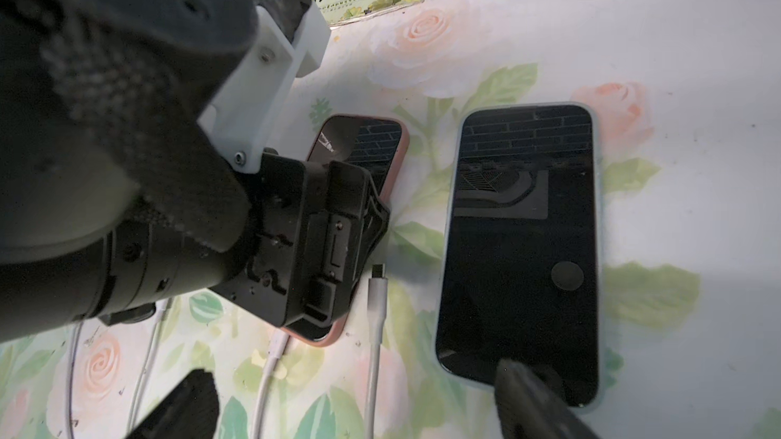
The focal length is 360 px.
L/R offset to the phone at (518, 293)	right: 8.5 centimeters
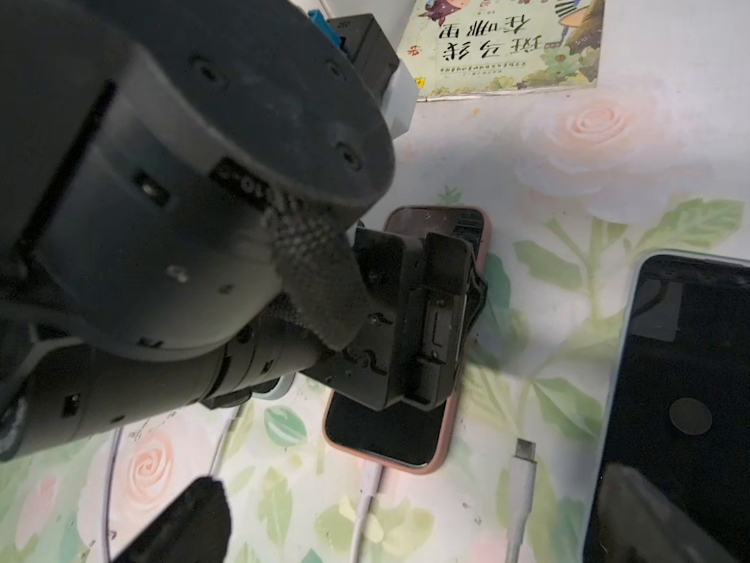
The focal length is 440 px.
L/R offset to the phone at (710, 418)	right: 13.2 centimeters
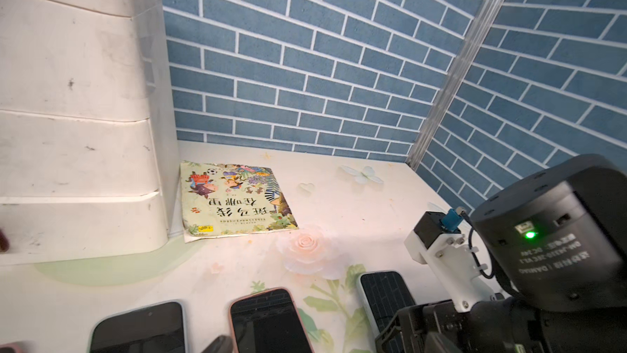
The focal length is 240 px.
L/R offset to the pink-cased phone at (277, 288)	left: 6.3 centimeters
